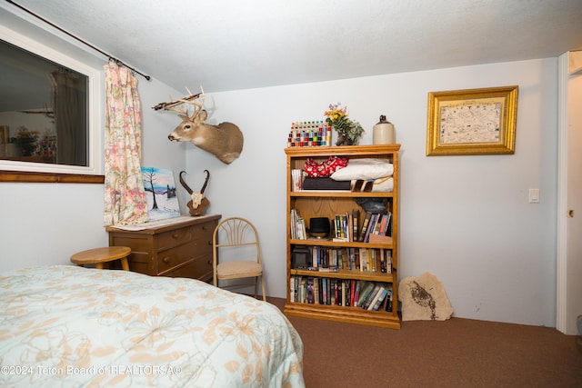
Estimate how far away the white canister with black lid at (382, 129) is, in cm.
218.6
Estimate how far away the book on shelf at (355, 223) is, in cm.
224.2
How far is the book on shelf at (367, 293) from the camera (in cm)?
223.8
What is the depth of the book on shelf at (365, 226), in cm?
226.6
